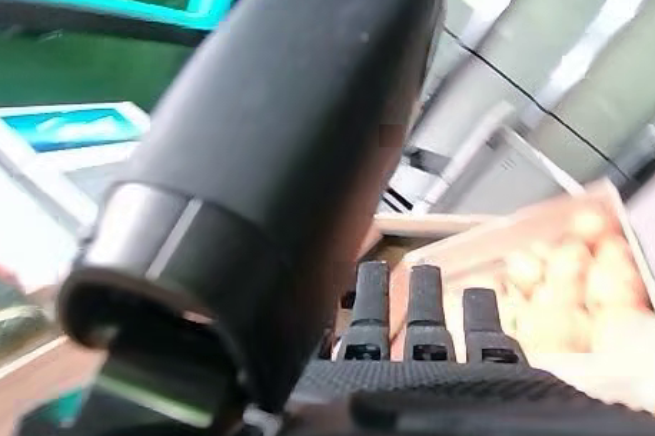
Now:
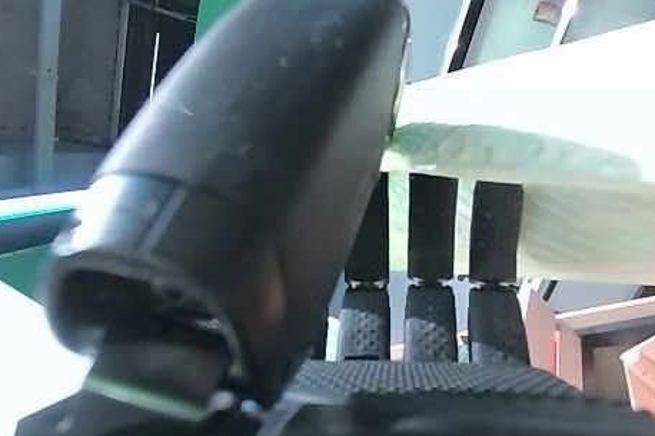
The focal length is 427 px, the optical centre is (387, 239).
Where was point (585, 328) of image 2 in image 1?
[389, 229]
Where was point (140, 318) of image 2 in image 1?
on the gripper
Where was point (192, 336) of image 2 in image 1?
on the gripper
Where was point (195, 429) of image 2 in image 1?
on the gripper
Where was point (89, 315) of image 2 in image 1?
on the gripper
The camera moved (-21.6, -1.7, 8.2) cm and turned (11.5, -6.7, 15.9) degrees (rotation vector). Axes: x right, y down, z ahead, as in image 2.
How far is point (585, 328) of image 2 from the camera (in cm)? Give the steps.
Match in image 1: (389, 229)
Lens distortion: small
Without the rotation = (389, 229) rotated by (-11.5, 6.7, -15.9) degrees = (448, 308)
Disparity in x = 448 − 585 = -137 px
Pixels from centre = 448 − 387 = 61 px
Depth = (focal length × move right − pixels from centre × move ahead) ÷ disparity = (427 × (-21.6) − 61 × 8.2) ÷ (-137) = (-9223.2 − 500.2) ÷ (-137) = -9723.4 ÷ (-137) = 71.0 cm
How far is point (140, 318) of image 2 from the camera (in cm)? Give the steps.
Match in image 1: it moves with the camera, so can't triangulate
Depth ≈ 5.4 cm
